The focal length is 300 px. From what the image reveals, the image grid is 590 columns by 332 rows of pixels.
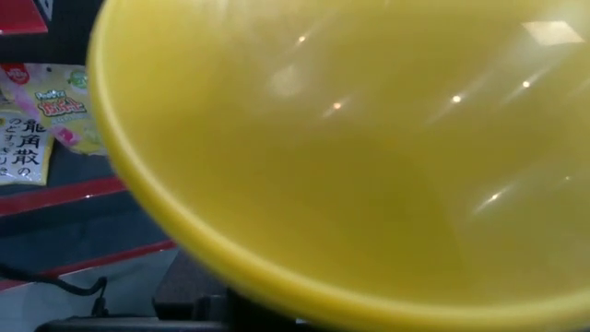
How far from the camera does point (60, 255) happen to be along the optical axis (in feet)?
3.05

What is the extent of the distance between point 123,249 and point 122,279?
16.1cm

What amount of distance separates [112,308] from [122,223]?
0.974 feet

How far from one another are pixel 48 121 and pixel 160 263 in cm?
67.0

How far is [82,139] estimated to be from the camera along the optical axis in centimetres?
61.3

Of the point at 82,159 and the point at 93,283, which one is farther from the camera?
the point at 93,283

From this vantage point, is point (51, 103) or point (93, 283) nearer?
point (51, 103)

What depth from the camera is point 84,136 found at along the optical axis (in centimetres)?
61.0

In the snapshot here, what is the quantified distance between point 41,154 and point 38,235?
48.2cm

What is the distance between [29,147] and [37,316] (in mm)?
658

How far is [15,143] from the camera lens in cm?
61.8

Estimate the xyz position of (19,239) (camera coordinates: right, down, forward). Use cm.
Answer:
(-84.0, 22.5, 92.7)

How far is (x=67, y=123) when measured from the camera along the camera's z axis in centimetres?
58.0

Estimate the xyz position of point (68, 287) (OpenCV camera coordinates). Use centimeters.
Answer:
(-72.1, 39.1, 96.8)

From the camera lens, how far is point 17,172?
0.60 meters

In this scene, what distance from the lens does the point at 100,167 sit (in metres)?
0.65

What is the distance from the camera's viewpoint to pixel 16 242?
922 millimetres

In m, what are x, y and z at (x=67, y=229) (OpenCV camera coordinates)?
(-0.717, 0.201, 0.957)

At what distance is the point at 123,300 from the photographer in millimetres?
1028

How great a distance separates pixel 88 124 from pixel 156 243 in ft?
1.71
